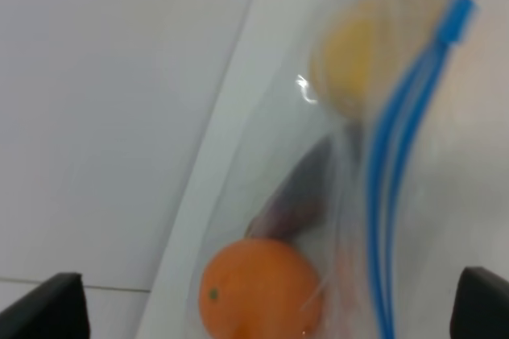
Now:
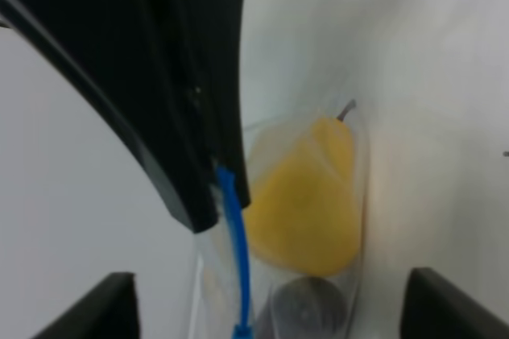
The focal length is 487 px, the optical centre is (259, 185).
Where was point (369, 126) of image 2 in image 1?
out of view
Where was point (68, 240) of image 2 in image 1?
[72, 77]
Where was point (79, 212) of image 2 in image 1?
[89, 51]
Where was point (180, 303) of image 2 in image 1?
[174, 167]
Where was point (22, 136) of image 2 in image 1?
out of view
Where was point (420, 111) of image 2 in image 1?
out of view
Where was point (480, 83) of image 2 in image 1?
out of view
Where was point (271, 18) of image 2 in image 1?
out of view
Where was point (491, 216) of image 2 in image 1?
out of view
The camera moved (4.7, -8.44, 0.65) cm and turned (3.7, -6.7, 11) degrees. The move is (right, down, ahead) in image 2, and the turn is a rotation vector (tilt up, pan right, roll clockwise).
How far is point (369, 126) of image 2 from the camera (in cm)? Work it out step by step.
Same point in image 1: out of view, so can't triangulate
Depth ≈ 22.9 cm
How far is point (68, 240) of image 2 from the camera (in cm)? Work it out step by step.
Same point in image 1: (72, 77)
Lens distortion: small
Corrected for the turn = (72, 77) rotated by (-3.7, 6.7, -11) degrees = (123, 143)
Disparity in y = 143 − 240 = -97 px
Pixels from centre = 143 − 185 = -42 px
Depth = (focal length × move down − pixels from centre × move ahead) / disparity = (487 × (-8.44) − (-42) × 0.65) / (-97) = (-4110.28 − (-27.3)) / (-97) = -4082.98 / (-97) = 42.1 cm
